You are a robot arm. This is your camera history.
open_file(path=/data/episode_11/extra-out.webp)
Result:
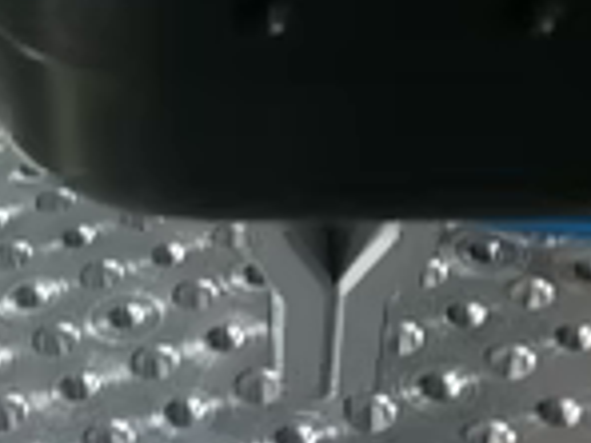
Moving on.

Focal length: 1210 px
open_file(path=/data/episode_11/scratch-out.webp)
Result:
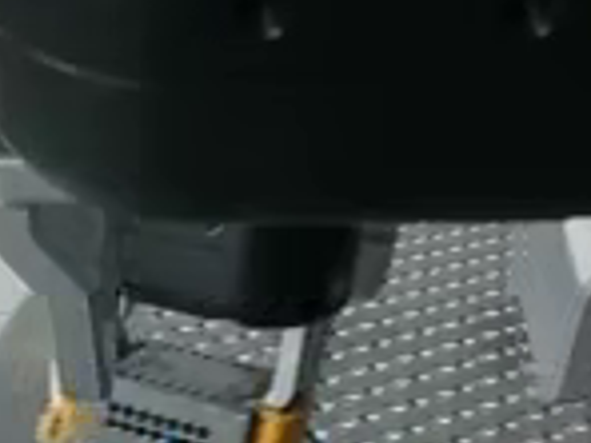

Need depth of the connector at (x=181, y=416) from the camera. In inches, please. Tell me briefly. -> The camera is 11.5 inches from the connector at (x=181, y=416).
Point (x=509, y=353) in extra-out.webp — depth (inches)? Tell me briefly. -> I'd estimate 8.6 inches.
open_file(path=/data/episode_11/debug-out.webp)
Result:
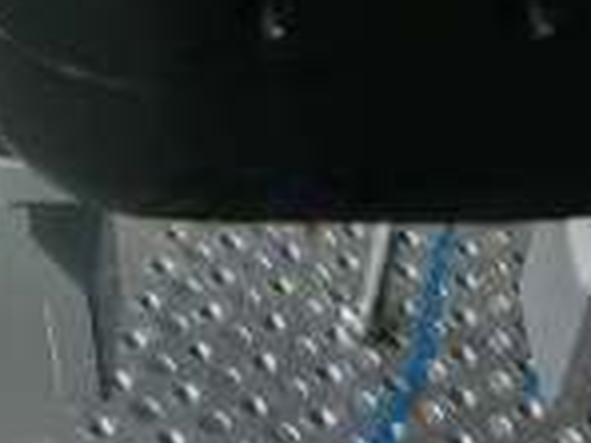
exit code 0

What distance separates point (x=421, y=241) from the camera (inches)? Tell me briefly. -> About 16.8 inches.
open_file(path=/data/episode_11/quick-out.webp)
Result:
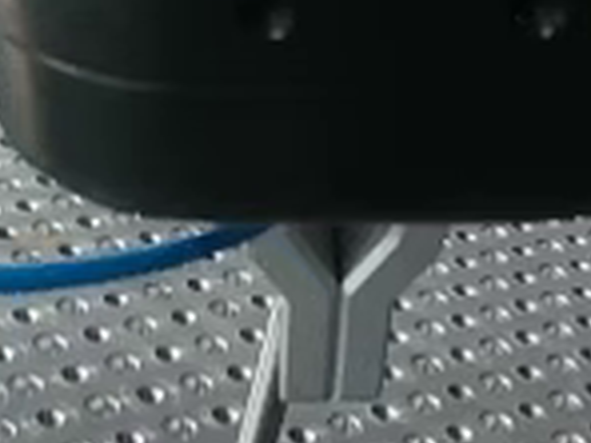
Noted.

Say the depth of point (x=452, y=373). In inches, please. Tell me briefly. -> Estimated at 13.6 inches.
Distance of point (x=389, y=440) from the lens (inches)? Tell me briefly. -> 12.2 inches from the camera.
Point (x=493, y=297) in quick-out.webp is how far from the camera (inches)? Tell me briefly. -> Estimated at 15.5 inches.
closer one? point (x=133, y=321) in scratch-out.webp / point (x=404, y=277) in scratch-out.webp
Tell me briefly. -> Point (x=133, y=321) in scratch-out.webp is closer to the camera.
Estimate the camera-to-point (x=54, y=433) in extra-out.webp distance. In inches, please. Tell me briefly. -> 8.0 inches, roughly.
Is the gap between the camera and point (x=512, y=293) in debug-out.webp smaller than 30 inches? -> Yes.
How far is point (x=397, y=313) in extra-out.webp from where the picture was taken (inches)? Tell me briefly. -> Its depth is about 8.9 inches.
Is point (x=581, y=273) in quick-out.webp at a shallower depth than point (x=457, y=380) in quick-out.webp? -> No.
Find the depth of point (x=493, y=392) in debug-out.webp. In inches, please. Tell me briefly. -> Roughly 14.4 inches.
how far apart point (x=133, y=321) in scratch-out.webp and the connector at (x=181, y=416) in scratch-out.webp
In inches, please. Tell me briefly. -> It comes to 10.0 inches.
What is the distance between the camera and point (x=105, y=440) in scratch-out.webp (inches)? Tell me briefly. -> The camera is 11.8 inches from point (x=105, y=440) in scratch-out.webp.
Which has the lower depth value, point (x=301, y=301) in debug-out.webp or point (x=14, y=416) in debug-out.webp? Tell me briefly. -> Pretty sure it's point (x=14, y=416) in debug-out.webp.
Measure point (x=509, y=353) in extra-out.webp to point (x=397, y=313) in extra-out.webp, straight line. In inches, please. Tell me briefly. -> The distance is about 0.9 inches.
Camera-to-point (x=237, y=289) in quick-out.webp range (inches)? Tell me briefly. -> Approximately 14.2 inches.
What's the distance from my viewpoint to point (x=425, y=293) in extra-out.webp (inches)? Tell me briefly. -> Maybe 9.1 inches.
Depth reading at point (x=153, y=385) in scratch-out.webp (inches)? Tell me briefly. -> That's 11.5 inches.
